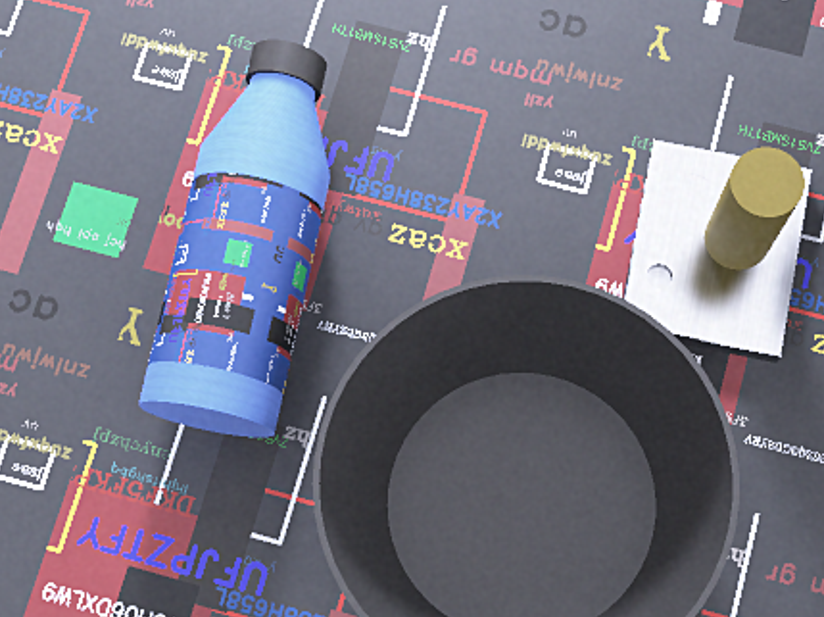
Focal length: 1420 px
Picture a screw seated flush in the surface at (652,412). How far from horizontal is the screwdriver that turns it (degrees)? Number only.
25
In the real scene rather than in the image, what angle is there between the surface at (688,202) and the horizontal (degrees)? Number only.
0
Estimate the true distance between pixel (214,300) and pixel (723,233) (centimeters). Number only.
19.0
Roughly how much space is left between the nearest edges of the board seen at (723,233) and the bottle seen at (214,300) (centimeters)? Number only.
12.1
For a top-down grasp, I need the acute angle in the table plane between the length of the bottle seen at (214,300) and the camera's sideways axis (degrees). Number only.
79
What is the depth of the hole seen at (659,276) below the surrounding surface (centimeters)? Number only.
0.4
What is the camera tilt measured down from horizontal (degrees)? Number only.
74
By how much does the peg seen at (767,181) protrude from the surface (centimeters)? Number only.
6.1
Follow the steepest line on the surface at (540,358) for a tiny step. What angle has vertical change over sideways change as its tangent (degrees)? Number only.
62
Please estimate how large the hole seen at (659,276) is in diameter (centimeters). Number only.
1.0
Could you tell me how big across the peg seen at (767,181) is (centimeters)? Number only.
2.6
